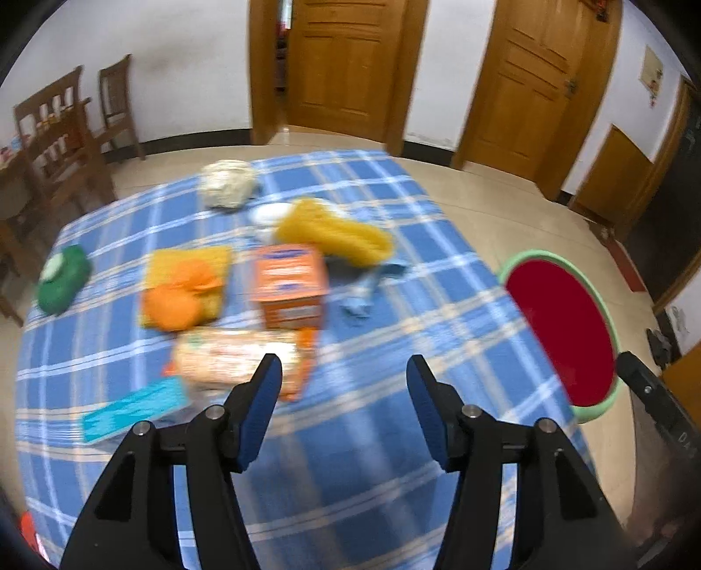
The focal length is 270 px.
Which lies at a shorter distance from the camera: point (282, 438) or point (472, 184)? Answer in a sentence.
Looking at point (282, 438) and point (472, 184), the camera sits closer to point (282, 438).
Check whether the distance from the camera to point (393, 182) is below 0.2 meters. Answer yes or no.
No.
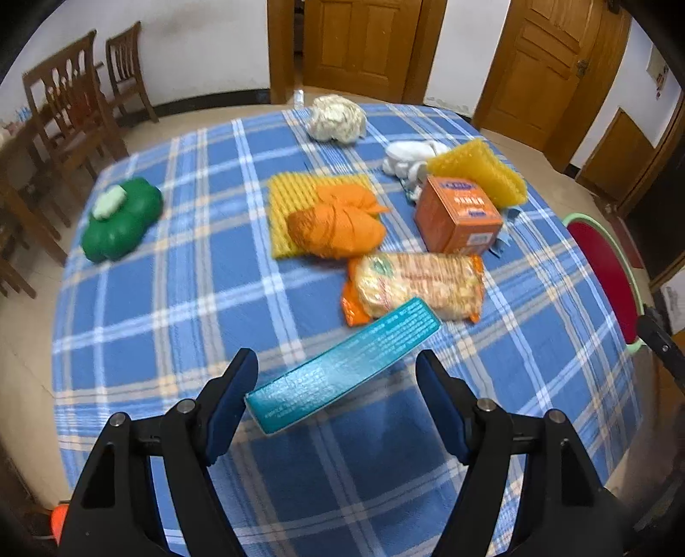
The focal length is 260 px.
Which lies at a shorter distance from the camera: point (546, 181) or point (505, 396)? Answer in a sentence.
Looking at point (546, 181) and point (505, 396), the camera sits closer to point (505, 396).
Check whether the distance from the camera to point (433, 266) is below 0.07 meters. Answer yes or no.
No.
